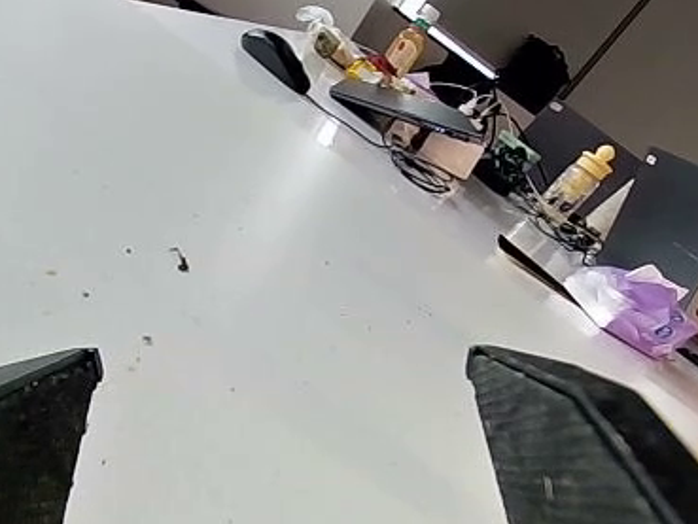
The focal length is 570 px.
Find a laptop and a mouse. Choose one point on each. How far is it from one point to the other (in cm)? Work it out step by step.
Laptop: pixel (680, 212), depth ≈ 91.5 cm
Mouse: pixel (263, 46), depth ≈ 68.8 cm
Gap in the image plane ≈ 67.5 cm
Depth gap = 91.5 − 68.8 = 22.7 cm
Total distance = √(gap in the image plane² + depth gap²) = √(67.5² + 22.7²) = 71.2 cm
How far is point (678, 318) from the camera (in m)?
0.659
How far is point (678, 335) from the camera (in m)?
0.665
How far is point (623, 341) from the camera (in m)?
0.675
